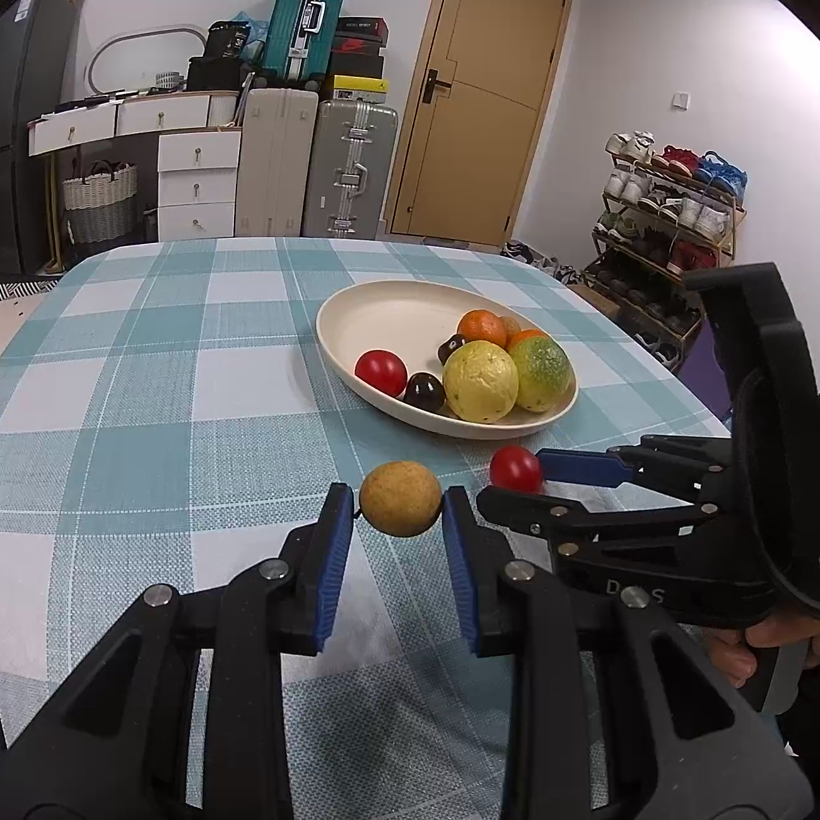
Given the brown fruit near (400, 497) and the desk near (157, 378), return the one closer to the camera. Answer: brown fruit
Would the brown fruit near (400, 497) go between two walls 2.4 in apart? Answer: Yes
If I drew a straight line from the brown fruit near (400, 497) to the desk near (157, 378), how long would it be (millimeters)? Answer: 197
